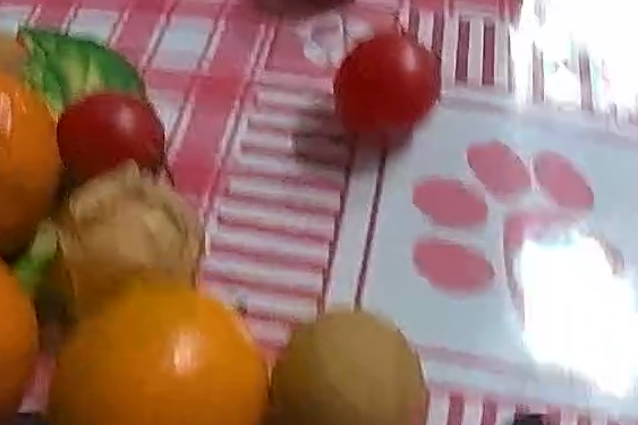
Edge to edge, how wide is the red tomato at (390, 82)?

Looks like 0.021 m.

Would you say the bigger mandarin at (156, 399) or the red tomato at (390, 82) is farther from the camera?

I think the red tomato.

